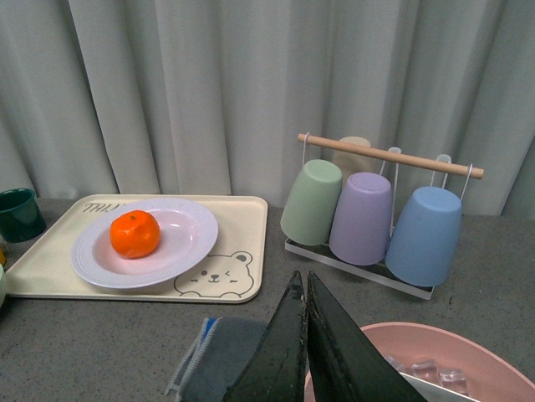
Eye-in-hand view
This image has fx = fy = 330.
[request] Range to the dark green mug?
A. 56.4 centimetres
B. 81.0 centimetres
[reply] A
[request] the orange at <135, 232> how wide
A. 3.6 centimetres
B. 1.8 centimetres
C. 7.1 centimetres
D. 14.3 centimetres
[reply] C
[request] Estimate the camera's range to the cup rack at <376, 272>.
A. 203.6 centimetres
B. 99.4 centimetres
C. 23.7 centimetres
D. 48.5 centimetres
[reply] D
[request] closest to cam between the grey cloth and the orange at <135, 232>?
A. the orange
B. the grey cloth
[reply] B
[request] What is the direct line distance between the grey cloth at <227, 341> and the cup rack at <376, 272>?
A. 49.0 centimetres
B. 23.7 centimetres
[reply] B
